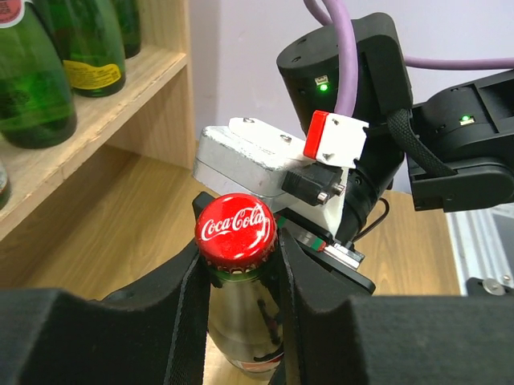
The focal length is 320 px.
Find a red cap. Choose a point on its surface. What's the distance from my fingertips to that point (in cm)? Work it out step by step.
Where the fingertips would meet: pixel (245, 236), depth ≈ 14.9 cm
Red cap: pixel (236, 228), depth ≈ 10.8 cm
Ahead = object depth − fingertip depth = 10.8 − 14.9 = -4.1 cm
Right of the fingertips ≈ -0.1 cm
Down from the fingertips ≈ -0.8 cm
Total distance = √(ahead² + right² + down²) = √((-4.1)² + (-0.1)² + (-0.8)²) = 4.2 cm
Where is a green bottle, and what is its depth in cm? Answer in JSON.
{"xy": [83, 26], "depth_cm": 27.9}
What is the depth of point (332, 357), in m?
0.05
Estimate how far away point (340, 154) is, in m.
0.13
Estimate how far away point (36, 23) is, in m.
0.22
